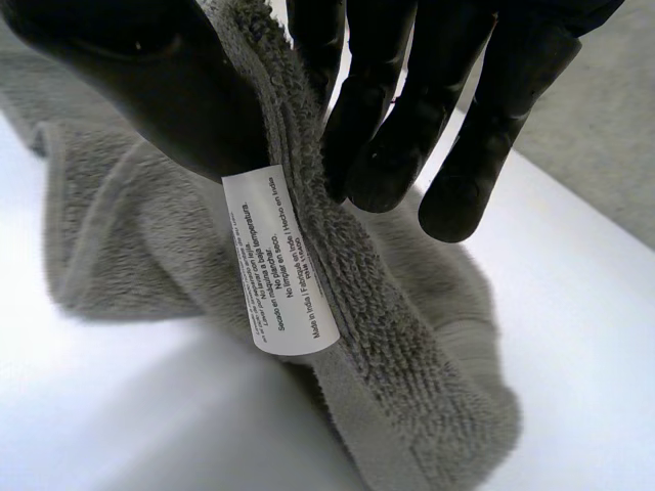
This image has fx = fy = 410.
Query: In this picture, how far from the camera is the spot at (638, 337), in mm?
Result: 366 mm
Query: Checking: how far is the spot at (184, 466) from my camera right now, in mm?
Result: 158 mm
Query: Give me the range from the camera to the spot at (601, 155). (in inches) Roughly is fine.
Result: 22 in
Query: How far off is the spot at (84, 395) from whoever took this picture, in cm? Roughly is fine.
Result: 16 cm
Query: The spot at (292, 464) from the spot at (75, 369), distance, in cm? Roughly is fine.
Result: 10 cm
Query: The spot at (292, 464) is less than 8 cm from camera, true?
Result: no
